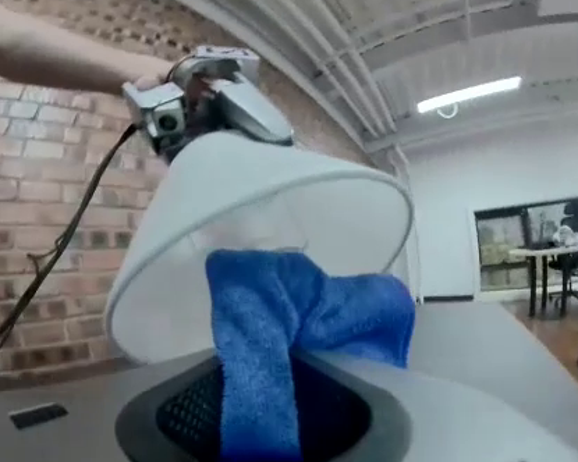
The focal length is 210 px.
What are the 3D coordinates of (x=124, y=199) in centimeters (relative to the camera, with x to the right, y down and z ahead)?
(-47.9, -10.0, 50.4)

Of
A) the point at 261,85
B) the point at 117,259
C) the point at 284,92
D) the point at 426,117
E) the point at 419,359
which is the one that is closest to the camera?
the point at 419,359

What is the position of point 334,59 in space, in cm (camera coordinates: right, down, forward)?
(42.7, -145.9, 152.5)

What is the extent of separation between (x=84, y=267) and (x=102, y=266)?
0.162 feet

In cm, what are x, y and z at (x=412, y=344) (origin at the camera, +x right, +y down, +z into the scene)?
(28.4, 24.6, 40.5)

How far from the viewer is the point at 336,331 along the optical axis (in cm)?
10.3

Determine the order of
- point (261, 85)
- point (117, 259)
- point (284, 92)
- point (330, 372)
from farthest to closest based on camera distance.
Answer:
1. point (284, 92)
2. point (261, 85)
3. point (117, 259)
4. point (330, 372)

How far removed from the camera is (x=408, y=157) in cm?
328.2

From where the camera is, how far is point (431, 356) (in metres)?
0.34

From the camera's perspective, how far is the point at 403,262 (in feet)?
10.81

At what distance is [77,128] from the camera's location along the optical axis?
1.299 feet

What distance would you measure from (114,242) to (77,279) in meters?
0.14

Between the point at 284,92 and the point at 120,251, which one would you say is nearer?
the point at 120,251

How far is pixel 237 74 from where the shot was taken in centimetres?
17.8

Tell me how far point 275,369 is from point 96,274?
1.968 ft

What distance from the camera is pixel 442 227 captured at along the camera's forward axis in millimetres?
2985

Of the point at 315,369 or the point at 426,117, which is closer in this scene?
the point at 315,369

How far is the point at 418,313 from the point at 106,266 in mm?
946

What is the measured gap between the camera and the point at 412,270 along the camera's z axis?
309.9cm

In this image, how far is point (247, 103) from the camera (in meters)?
0.16

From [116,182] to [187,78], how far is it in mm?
515

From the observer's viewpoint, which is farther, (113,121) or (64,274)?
(113,121)

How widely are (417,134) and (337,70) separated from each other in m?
1.65
